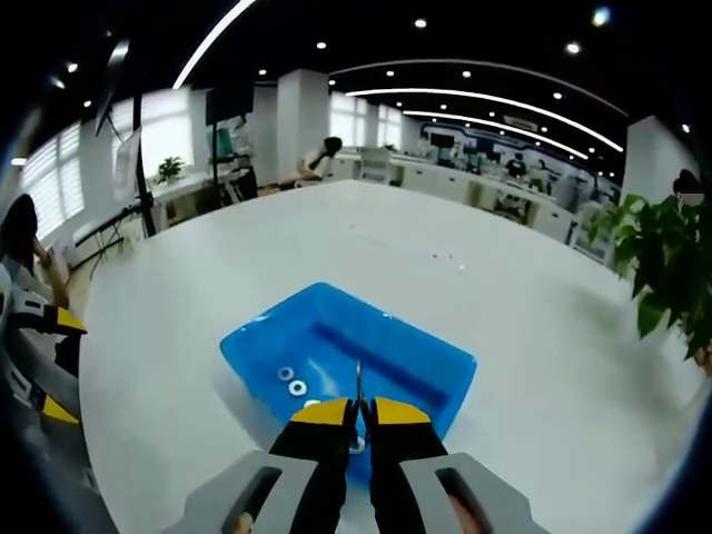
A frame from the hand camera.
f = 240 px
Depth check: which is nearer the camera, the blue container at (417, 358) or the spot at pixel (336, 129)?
blue container at (417, 358)

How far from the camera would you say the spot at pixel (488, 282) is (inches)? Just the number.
13.9

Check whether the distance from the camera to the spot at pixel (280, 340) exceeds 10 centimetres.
Yes.

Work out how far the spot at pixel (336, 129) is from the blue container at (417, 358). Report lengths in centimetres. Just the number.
566.2

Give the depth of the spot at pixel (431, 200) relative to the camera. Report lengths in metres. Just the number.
0.819

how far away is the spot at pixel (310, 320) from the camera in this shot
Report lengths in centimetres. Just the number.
23.5

